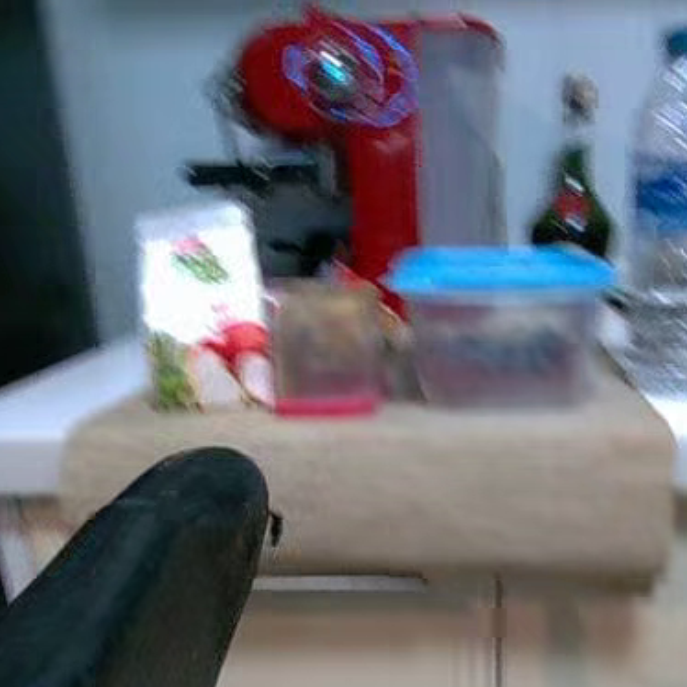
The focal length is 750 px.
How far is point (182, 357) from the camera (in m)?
0.412
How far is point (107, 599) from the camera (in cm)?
6.3
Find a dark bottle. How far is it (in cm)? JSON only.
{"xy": [577, 219], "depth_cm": 76.8}
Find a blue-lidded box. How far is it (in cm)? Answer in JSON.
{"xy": [504, 316], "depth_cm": 40.4}
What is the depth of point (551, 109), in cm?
88.2
